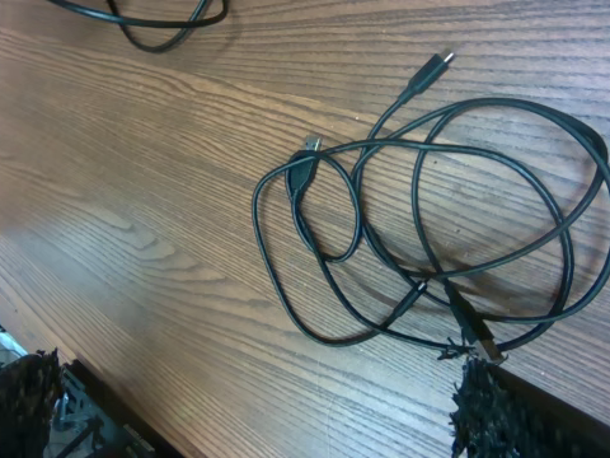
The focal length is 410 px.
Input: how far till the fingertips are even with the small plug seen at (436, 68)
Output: Something like 0.199 m.
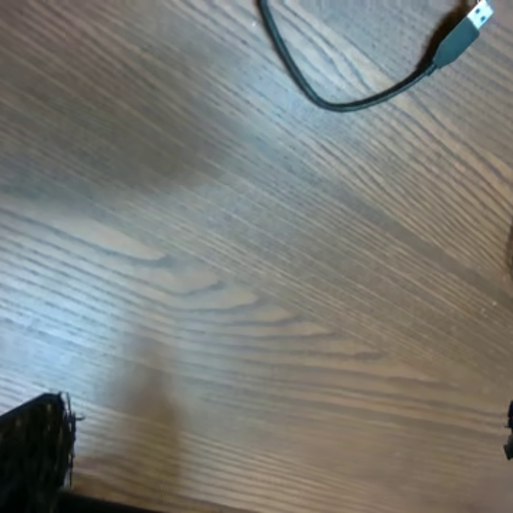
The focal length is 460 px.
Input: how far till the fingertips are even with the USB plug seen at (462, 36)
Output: Something like 0.226 m.
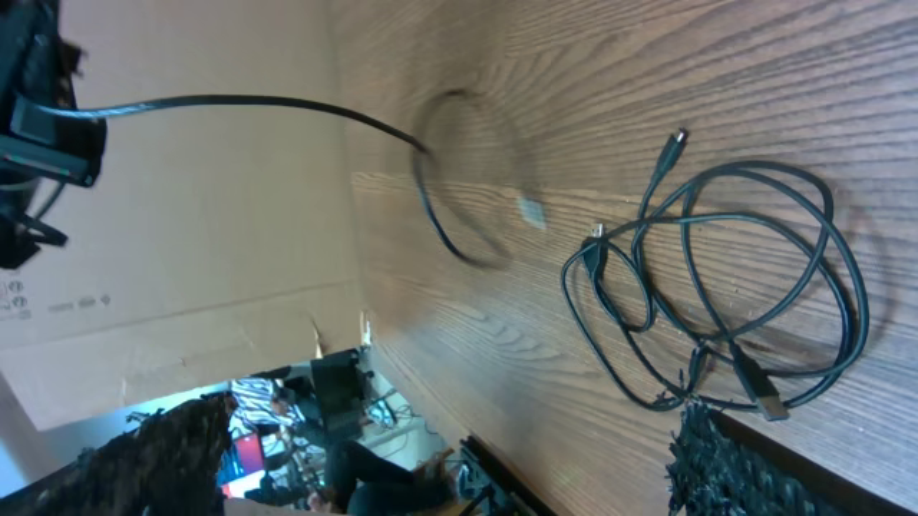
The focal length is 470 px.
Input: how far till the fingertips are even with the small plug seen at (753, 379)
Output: Something like 0.146 m.
